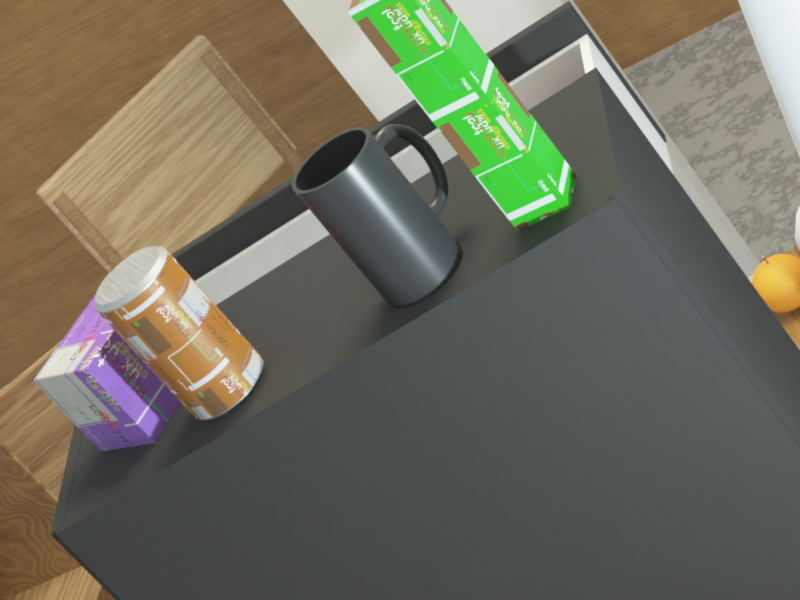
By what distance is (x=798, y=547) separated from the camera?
1.55 meters

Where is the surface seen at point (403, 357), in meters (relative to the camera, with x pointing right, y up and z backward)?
(0.002, -0.040, -1.457)

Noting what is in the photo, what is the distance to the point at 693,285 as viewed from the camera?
4.725 feet

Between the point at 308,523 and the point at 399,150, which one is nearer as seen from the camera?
the point at 308,523

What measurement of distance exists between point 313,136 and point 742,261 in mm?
2012

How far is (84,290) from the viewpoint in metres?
5.30

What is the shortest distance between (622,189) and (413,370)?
0.20 m

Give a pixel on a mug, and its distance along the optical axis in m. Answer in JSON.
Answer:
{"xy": [382, 212], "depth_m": 1.419}

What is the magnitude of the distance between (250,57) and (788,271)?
284.6 cm

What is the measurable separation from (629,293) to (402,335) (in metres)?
0.16

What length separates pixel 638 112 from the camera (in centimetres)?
174.3

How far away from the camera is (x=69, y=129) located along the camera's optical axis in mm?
4994

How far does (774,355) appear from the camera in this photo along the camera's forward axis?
5.171 ft

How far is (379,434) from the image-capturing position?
149.1cm

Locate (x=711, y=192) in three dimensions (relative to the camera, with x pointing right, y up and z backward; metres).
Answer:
(0.604, 0.209, -4.025)

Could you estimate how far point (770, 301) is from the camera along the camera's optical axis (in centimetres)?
210.2

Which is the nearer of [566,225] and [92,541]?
[566,225]

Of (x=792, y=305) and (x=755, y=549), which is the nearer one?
(x=755, y=549)
